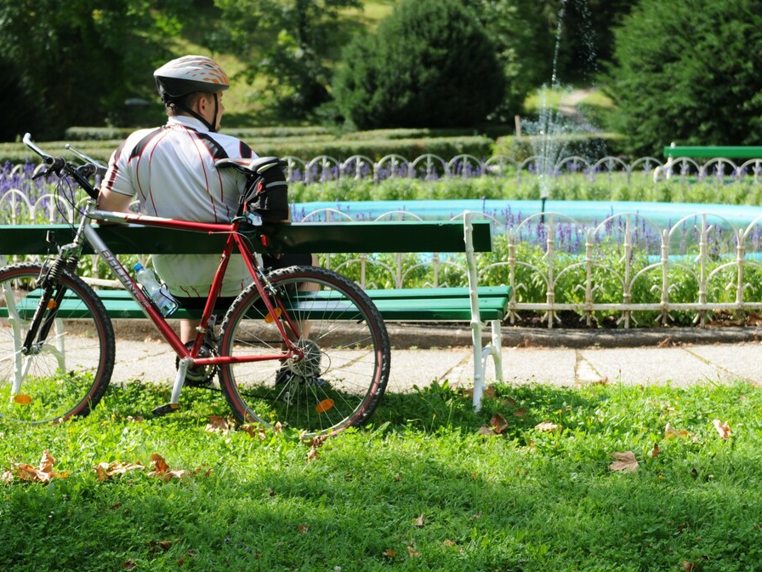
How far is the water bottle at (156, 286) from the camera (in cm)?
415.2
